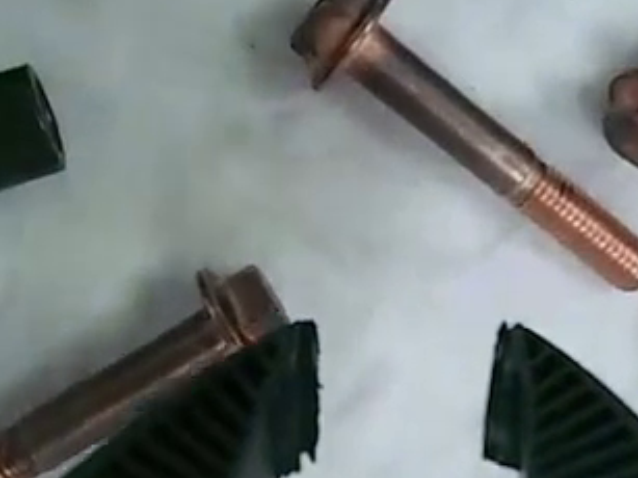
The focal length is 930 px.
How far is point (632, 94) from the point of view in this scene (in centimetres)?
15.0

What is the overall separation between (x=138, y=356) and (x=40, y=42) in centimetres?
5.5

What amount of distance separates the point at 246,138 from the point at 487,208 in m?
0.043

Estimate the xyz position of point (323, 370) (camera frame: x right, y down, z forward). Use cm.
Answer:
(0.1, 2.2, 15.8)

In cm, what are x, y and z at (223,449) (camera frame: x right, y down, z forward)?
(-1.0, 2.2, 9.9)

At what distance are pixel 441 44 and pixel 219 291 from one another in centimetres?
5.8

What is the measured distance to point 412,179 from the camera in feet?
0.527

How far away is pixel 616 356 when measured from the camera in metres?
0.161

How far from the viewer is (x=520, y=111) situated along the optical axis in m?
0.162

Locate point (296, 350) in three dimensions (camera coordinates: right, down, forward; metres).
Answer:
(-0.003, 0.014, 0.117)

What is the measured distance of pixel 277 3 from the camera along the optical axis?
0.161 m

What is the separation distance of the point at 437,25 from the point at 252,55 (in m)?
0.033

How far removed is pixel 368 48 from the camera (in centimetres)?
14.8

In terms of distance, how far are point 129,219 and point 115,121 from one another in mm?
17

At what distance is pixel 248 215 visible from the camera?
6.24 inches

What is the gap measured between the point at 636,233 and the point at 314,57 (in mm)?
65

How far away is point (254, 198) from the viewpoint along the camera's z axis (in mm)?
159

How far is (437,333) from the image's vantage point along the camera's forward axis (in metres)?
0.159
